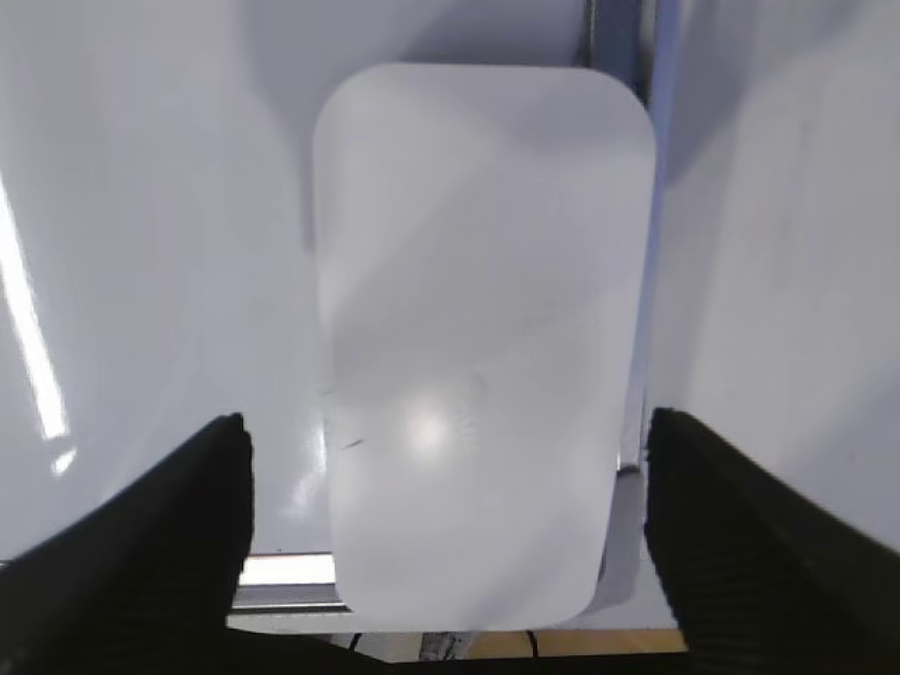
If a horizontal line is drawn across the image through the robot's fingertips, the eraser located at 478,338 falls above it.
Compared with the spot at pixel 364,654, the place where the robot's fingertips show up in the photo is higher.
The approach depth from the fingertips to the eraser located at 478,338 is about 0.019 m.
